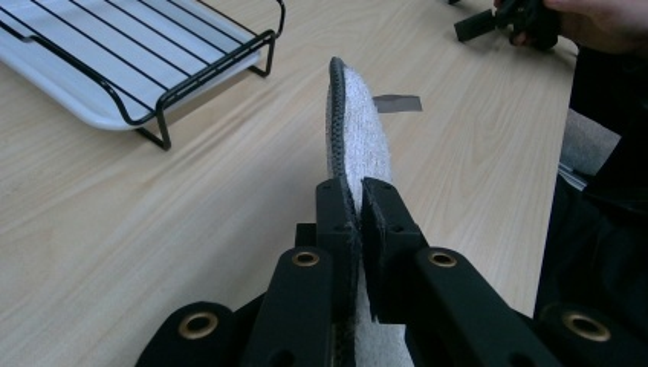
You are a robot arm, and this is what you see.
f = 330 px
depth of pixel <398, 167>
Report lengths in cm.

Around 25.6 cm.

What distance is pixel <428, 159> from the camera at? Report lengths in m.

Around 0.268 m.

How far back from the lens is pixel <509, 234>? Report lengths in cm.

Around 24.4 cm.

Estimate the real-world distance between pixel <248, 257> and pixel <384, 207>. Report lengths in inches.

Around 4.7 in.

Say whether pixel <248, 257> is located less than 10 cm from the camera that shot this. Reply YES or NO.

NO.

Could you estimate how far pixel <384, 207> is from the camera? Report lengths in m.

Around 0.090 m.

